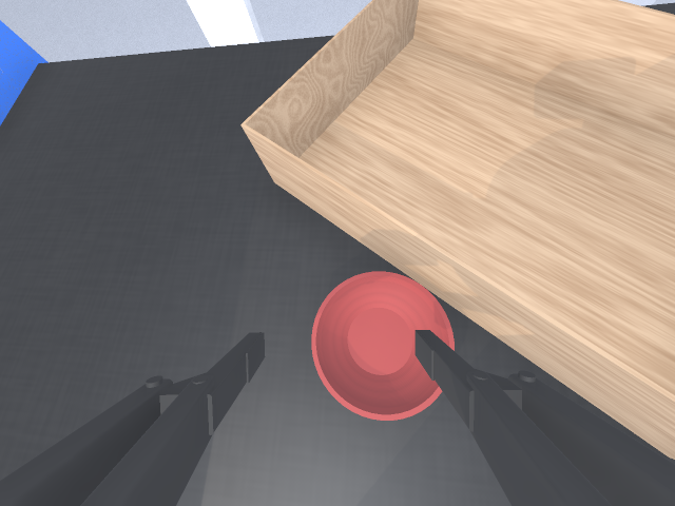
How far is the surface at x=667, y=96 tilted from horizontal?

roughly 90 degrees

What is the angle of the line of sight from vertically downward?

roughly 21 degrees

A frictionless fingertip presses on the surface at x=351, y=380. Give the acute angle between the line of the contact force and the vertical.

roughly 44 degrees

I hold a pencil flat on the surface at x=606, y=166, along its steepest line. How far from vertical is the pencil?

roughly 90 degrees

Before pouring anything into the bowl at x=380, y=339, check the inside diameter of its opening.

roughly 8 centimeters

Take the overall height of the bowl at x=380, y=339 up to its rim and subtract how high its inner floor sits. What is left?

roughly 2 centimeters

